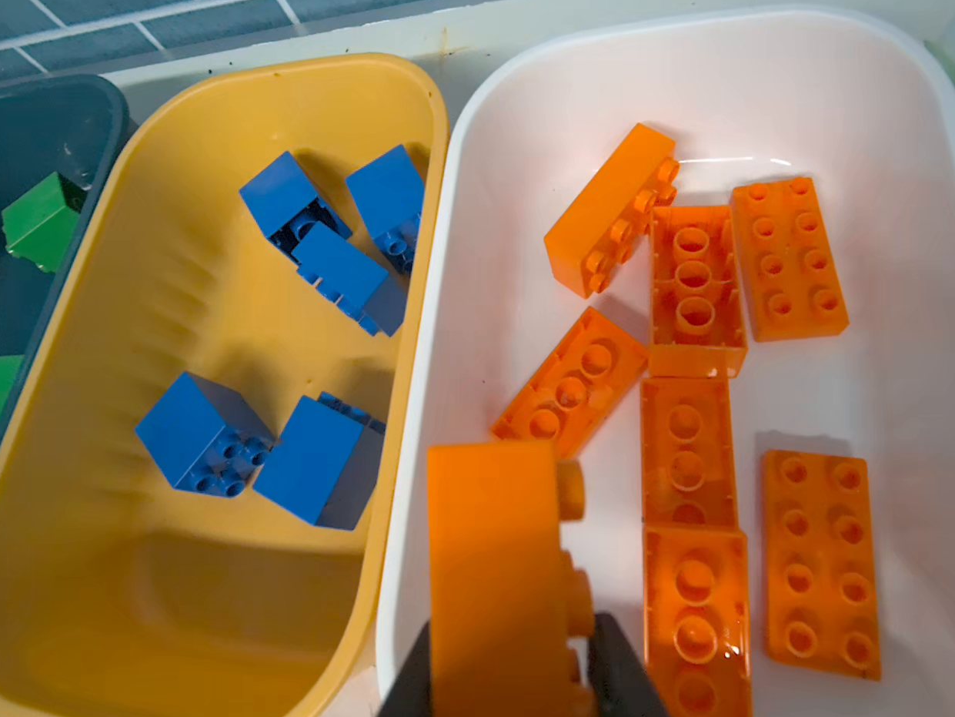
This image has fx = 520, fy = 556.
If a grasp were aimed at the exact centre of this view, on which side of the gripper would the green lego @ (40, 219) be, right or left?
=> left
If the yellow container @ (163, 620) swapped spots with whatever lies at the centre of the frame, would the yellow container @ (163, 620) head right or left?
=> right
